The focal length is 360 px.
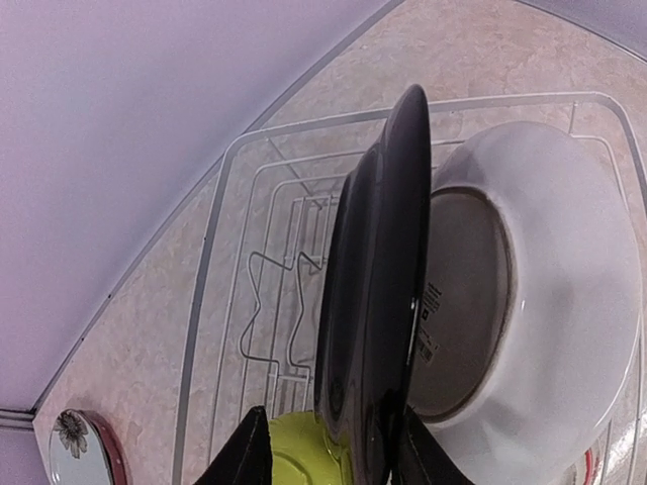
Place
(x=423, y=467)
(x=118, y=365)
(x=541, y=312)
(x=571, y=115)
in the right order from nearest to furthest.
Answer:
(x=423, y=467) < (x=541, y=312) < (x=571, y=115) < (x=118, y=365)

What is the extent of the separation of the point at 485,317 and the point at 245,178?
358 millimetres

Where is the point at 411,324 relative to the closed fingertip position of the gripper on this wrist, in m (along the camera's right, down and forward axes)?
(0.018, -0.033, -0.019)

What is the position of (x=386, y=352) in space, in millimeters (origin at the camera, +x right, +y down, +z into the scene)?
(14, 25, 78)

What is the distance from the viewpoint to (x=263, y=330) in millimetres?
348

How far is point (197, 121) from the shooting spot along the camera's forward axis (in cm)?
43.4

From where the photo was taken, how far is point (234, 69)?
41.5 centimetres

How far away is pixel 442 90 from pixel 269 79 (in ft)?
0.78

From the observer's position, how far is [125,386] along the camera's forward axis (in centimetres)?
40.2

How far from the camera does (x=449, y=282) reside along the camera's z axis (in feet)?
0.52

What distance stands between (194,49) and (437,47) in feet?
0.97

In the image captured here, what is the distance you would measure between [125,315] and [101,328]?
0.219ft

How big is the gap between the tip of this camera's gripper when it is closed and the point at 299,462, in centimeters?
15.5

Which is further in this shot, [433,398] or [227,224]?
[227,224]

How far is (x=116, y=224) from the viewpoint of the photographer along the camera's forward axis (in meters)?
0.45

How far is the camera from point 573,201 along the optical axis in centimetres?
11.7

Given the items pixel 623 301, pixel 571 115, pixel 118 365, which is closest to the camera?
pixel 623 301

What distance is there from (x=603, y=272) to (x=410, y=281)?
3.24 inches

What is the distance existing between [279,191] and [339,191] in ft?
0.24

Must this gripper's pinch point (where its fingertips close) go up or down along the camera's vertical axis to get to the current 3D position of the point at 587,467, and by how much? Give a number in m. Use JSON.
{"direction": "down", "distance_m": 0.125}

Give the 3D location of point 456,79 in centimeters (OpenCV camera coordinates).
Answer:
(15.0, -18.7, 35.9)

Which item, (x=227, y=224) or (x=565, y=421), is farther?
(x=227, y=224)

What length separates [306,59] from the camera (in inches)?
18.55

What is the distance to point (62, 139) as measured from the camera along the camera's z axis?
0.32m

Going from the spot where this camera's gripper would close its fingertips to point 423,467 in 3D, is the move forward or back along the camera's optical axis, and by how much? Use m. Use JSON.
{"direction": "back", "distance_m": 0.033}

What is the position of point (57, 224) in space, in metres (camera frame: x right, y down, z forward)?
(-0.350, -0.024, 0.377)
